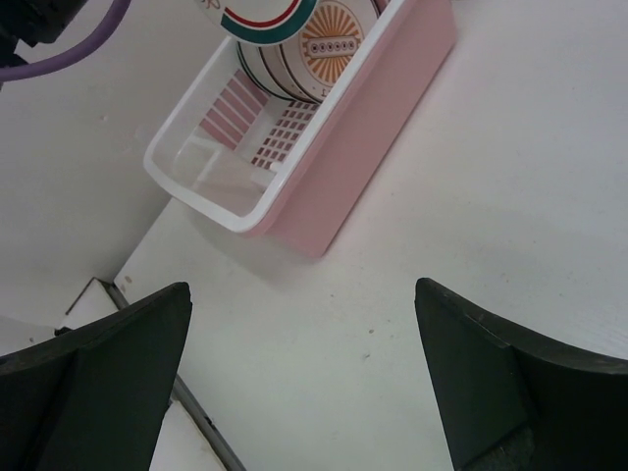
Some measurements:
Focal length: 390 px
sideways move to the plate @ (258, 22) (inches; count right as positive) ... -2.2
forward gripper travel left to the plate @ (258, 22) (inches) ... 14.4
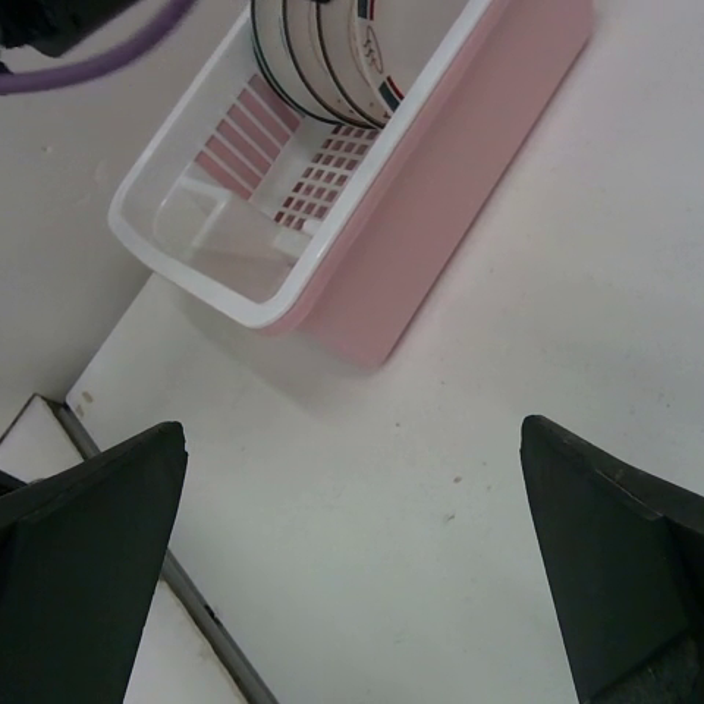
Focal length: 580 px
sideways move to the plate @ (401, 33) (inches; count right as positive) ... 1.2
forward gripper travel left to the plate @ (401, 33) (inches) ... 16.0
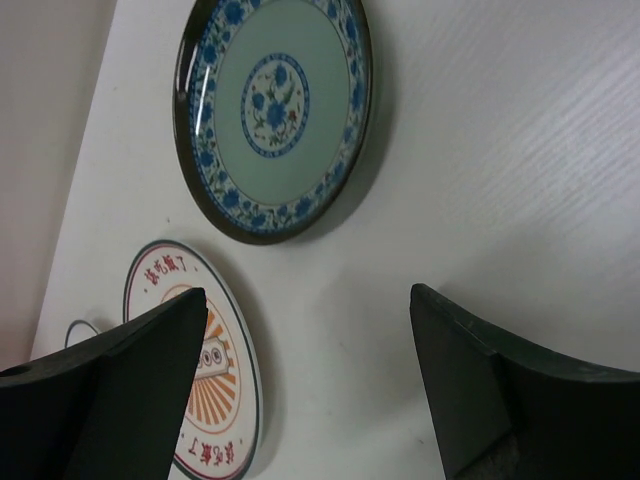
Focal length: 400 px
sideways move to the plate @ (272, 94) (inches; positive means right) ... -0.8
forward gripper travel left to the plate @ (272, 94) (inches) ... 4.6
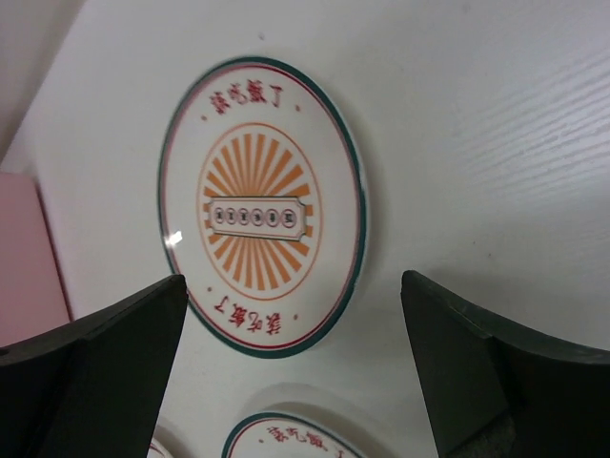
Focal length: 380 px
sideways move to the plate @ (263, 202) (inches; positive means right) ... -0.8
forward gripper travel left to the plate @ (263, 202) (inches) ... 3.2
